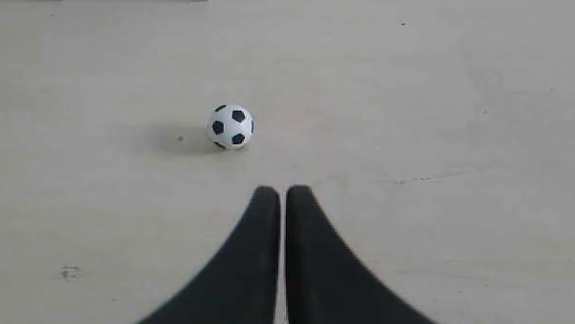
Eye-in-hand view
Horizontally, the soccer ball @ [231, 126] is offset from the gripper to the left.
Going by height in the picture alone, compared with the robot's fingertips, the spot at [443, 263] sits lower.
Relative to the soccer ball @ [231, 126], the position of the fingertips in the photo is lower.
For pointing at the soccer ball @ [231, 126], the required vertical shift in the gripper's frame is down.
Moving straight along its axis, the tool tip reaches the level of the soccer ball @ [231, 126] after 22 cm.
